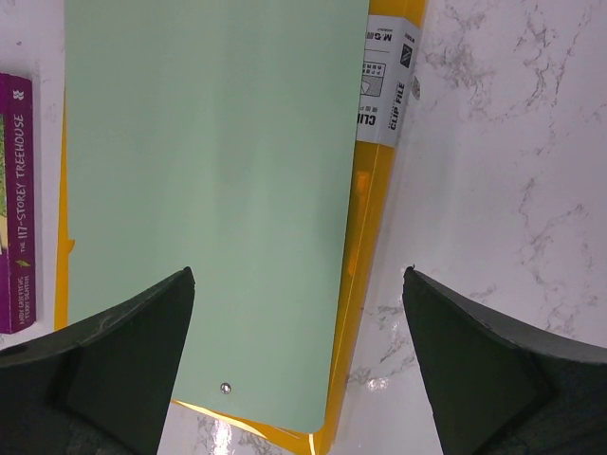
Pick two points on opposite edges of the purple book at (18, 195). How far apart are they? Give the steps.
Actual size ≈ 19.5 cm
Edges: (18, 77), (18, 331)
Size in pixels = 331 - 77 = 254 px
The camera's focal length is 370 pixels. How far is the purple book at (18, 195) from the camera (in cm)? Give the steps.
Distance = focal length × actual size / size in pixels = 370 × 19.5 / 254 = 28.4 cm
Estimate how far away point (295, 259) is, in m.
0.238
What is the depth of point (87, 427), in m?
0.076
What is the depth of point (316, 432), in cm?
25.5
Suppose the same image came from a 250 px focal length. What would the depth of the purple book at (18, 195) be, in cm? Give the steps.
Distance = focal length × actual size / size in pixels = 250 × 19.5 / 254 = 19.2 cm
